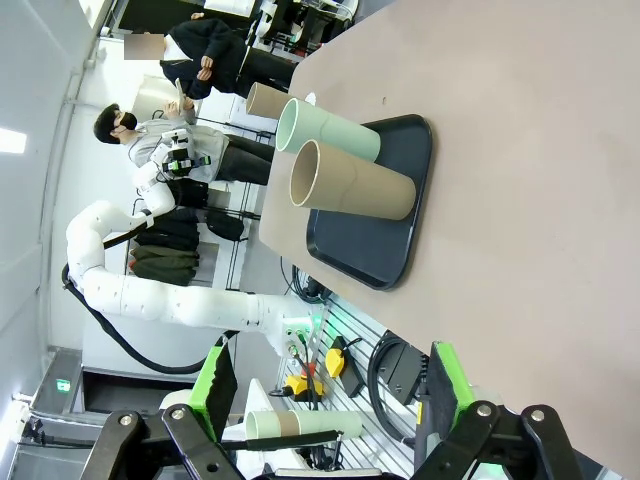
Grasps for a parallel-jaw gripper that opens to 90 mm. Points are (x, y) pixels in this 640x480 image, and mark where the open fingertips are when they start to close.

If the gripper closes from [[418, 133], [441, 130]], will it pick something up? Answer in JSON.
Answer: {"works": false, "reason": "slips"}

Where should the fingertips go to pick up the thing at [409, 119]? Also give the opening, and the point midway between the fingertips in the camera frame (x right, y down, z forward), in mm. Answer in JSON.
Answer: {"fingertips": [[421, 145], [438, 118]], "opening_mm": 47, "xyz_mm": [151, -169, 474]}

